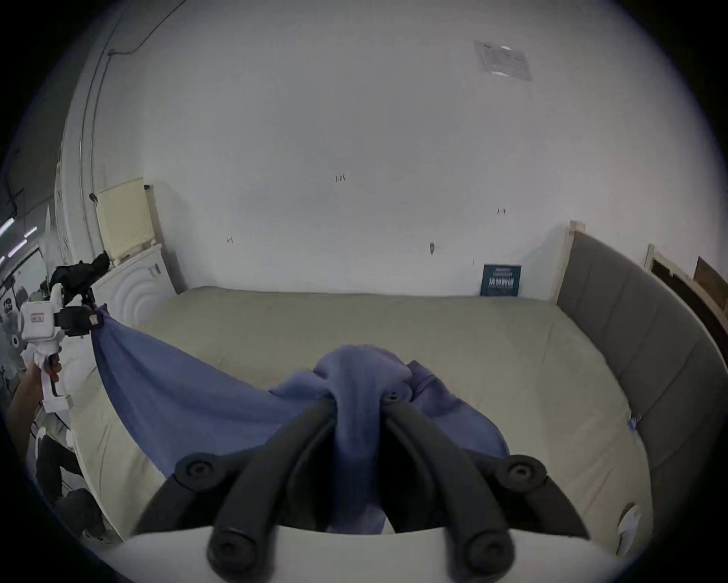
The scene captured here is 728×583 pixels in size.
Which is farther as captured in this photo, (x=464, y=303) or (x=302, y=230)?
(x=302, y=230)

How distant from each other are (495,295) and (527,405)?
553mm

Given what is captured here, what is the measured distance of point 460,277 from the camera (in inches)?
32.70

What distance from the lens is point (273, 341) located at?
0.654 metres

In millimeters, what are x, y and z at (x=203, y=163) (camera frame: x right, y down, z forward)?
(-827, -661, 779)

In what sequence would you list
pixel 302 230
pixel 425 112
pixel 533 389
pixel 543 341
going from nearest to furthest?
pixel 533 389 → pixel 543 341 → pixel 425 112 → pixel 302 230

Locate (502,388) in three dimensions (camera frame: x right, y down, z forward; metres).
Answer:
(0.328, 0.230, 0.412)

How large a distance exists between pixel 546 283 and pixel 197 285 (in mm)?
2009

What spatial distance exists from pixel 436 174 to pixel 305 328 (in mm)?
711

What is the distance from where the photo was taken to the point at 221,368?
0.539 m

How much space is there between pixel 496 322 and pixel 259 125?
1.200 metres

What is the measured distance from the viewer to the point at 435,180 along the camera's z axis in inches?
26.70

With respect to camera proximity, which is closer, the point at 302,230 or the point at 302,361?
the point at 302,361

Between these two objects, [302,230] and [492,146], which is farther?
[302,230]

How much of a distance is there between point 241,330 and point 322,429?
78.8 cm

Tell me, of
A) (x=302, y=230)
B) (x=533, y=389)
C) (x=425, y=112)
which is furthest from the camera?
(x=302, y=230)

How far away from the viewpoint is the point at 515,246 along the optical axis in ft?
2.354

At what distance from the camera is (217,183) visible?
0.823m

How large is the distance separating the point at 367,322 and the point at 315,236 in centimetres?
42.5

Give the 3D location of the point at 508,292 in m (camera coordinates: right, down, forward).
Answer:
(0.619, 0.000, 0.792)

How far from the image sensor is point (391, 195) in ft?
2.414

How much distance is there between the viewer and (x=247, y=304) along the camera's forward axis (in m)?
0.897

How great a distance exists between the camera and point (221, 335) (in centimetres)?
68.8
